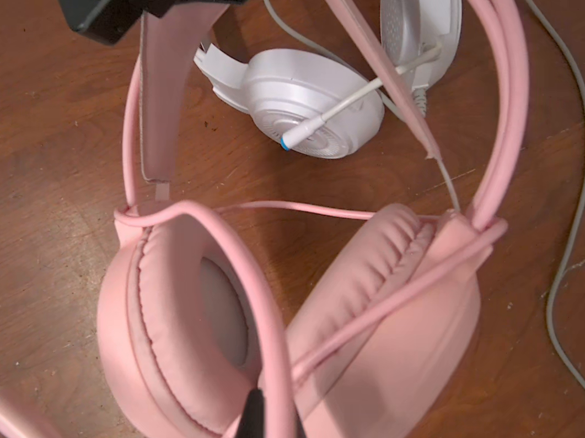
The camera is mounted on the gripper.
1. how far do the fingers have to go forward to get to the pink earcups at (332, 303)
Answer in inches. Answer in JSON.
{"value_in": 1.4}
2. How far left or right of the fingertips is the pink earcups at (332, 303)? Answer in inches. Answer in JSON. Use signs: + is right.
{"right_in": 0.9}
